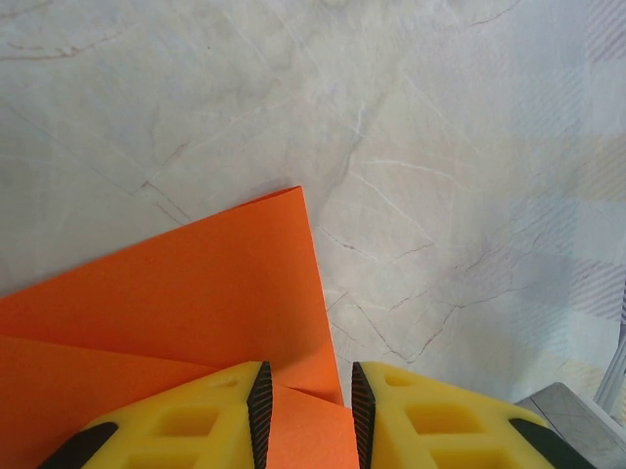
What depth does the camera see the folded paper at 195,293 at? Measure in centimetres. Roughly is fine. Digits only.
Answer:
8
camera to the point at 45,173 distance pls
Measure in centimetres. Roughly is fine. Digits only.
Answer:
6
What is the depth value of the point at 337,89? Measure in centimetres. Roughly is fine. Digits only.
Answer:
10
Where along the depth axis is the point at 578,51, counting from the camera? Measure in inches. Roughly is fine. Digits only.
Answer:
9
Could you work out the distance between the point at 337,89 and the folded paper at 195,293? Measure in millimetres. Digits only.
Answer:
64
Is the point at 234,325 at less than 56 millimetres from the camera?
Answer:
no
